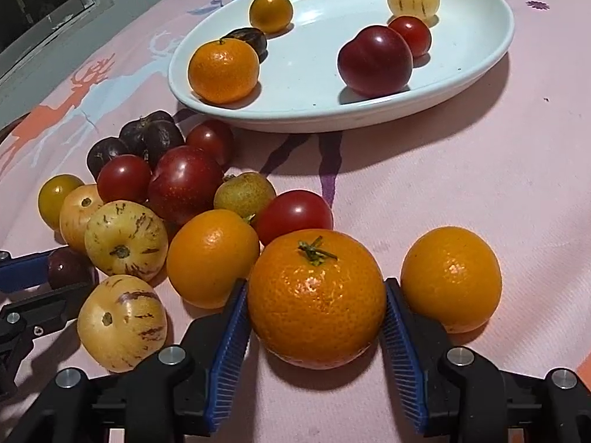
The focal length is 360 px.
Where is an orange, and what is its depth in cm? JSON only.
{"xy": [317, 300], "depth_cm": 9.7}
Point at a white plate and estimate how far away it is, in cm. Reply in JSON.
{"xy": [301, 94], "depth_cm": 22.5}
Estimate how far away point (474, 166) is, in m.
0.16
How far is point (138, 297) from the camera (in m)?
0.12
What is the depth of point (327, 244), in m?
0.11
